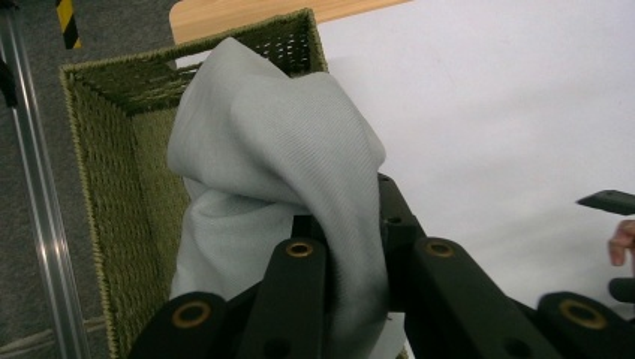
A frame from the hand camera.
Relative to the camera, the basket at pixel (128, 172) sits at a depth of 39.0 centimetres.
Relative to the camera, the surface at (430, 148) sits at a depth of 43.8 centimetres.
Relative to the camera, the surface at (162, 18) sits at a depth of 113.1 centimetres.
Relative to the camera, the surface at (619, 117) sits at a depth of 45.1 centimetres.
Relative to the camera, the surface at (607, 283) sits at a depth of 42.5 centimetres.
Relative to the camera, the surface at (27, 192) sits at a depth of 106.6 centimetres.
